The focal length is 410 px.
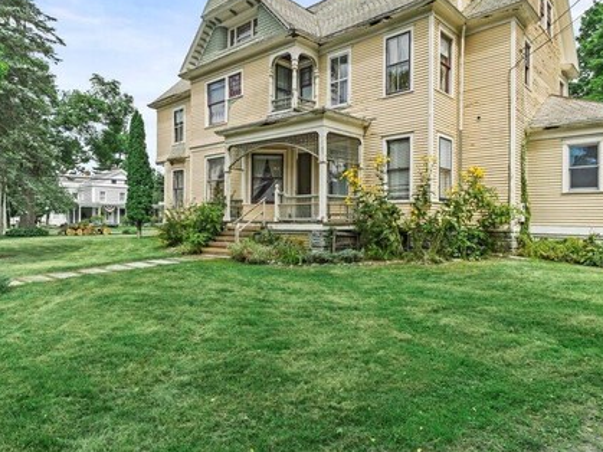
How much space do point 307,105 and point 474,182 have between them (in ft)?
20.7

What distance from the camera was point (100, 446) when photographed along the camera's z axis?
9.37 feet

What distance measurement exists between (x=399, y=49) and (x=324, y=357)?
1037cm

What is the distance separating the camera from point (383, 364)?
4004 millimetres

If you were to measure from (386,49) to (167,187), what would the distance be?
13283mm

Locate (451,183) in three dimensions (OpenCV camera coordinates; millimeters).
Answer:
(4592, -1331, 12202)

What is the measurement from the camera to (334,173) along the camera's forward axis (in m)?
13.0

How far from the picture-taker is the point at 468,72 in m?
12.1

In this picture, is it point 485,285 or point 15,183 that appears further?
point 15,183

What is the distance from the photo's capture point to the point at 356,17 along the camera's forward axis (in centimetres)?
1298

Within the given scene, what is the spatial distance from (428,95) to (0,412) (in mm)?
10950

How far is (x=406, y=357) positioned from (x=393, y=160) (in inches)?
346

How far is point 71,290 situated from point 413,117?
30.7 feet

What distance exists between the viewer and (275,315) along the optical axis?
5.71 metres

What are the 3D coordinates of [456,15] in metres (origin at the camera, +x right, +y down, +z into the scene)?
(4.60, -6.24, 11.38)

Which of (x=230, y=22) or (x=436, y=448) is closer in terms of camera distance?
(x=436, y=448)

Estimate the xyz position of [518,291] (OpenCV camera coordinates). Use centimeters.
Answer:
(369, 109, 686)

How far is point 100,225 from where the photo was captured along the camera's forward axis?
3014cm

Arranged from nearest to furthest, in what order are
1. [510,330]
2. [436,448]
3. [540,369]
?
[436,448]
[540,369]
[510,330]

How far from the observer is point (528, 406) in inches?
127

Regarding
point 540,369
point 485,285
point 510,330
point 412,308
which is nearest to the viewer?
point 540,369

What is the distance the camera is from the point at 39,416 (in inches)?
130
